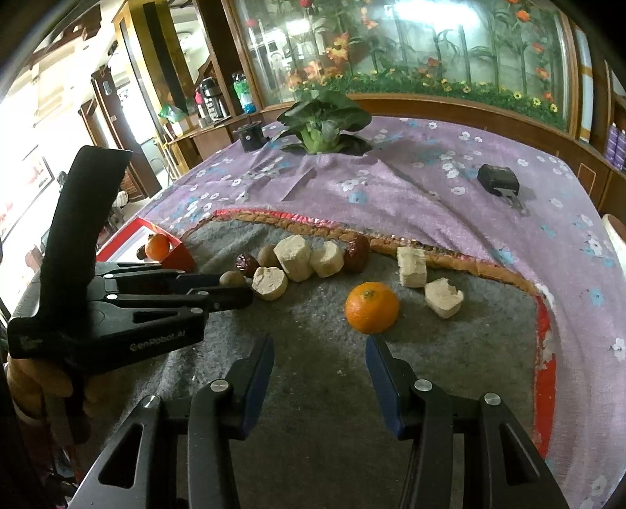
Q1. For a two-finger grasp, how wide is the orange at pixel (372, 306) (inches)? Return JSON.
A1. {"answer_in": 1.3}

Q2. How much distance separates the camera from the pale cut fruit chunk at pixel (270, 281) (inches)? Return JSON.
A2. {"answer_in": 7.1}

